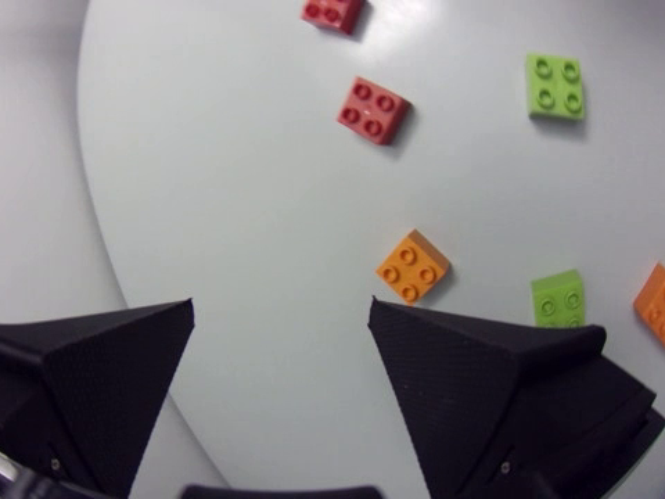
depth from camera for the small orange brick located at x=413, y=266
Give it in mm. 178
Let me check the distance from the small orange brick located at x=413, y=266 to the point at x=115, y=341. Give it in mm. 154
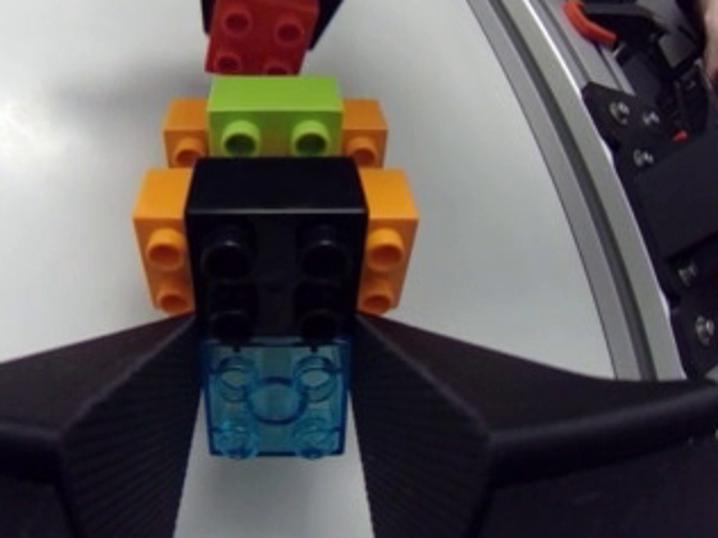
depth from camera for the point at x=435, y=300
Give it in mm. 198
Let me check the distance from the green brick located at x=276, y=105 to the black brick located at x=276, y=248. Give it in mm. 39
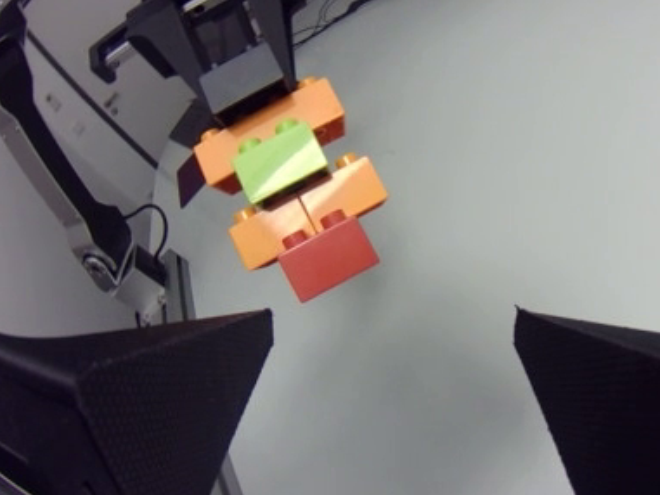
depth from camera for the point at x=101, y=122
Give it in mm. 2449
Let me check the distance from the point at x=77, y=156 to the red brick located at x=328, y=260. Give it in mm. 3102
